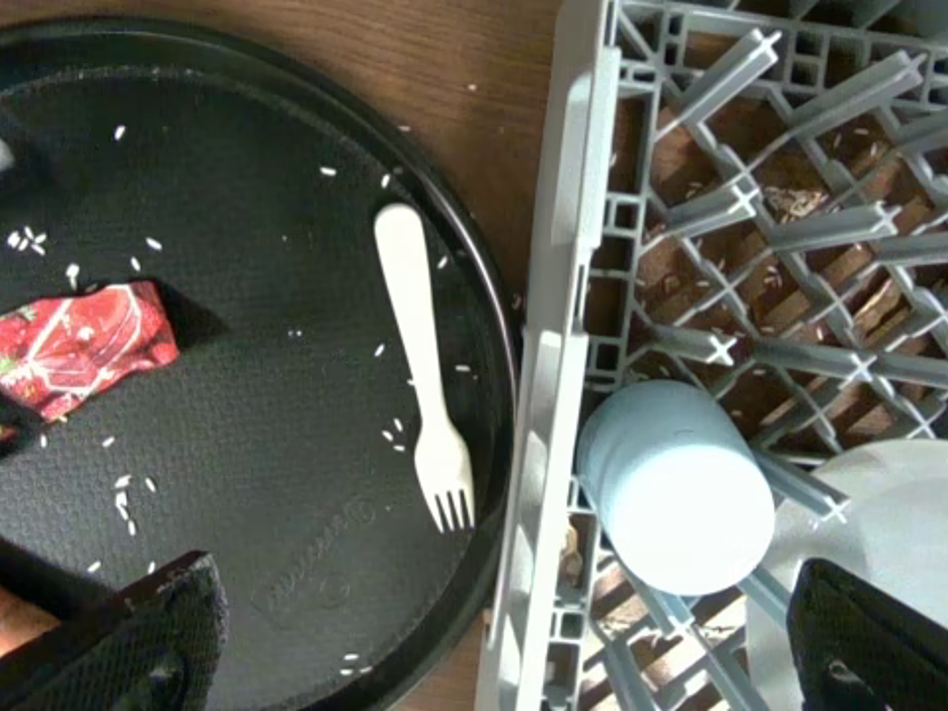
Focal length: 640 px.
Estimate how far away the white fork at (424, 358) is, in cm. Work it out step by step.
True size: about 16.3 cm
Opposite edges: (397, 203), (454, 530)
Size in the image = sqrt((454 - 397)^2 + (530 - 203)^2) = 332 px
Distance from the camera = focal length * true size / size in the image = 640 * 16.3 / 332 = 31.4 cm
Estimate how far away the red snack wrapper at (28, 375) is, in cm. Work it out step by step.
True size: about 5.1 cm
Opposite edges: (9, 315), (43, 418)
Size in the image = sqrt((43 - 9)^2 + (418 - 315)^2) = 108 px
Distance from the camera = focal length * true size / size in the image = 640 * 5.1 / 108 = 30.2 cm
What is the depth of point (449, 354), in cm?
31.1
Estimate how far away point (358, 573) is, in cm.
32.3
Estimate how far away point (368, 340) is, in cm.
31.1
